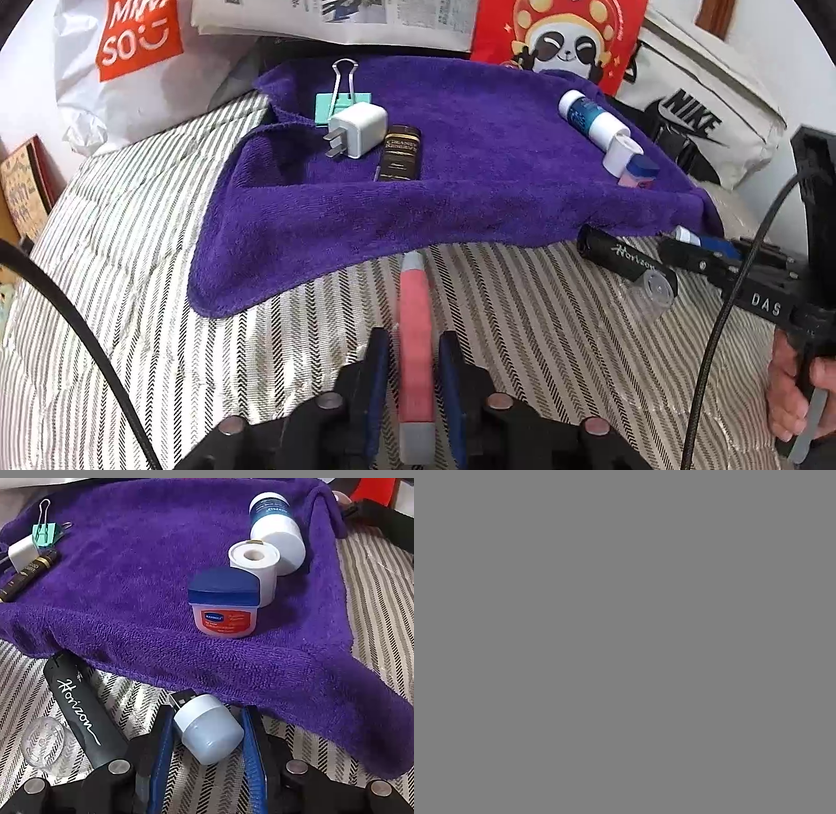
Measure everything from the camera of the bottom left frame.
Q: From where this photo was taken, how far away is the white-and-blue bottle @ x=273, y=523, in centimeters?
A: I'd estimate 16.7 cm.
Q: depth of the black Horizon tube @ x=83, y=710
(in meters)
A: The depth is 0.122 m.
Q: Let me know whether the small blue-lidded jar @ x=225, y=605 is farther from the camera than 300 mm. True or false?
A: false
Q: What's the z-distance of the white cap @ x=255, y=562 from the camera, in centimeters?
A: 14.7 cm.
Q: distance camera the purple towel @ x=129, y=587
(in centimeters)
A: The depth is 19.1 cm.
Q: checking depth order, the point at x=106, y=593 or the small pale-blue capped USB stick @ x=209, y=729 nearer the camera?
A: The small pale-blue capped USB stick @ x=209, y=729 is closer to the camera.
